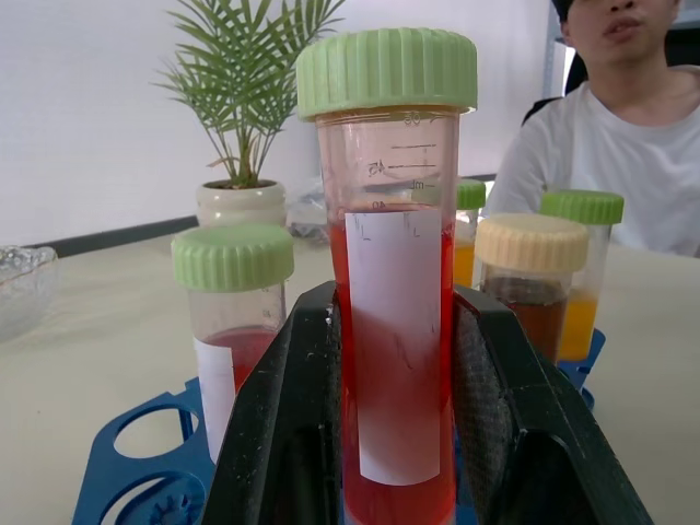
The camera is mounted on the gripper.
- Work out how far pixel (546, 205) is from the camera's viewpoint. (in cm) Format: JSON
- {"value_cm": 20.2}
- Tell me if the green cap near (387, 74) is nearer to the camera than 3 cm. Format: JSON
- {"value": false}
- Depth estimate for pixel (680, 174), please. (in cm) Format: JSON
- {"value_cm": 71.1}
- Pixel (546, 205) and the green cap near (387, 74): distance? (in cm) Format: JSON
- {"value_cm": 15.9}
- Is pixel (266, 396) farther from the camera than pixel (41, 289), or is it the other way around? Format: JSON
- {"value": "pixel (41, 289)"}
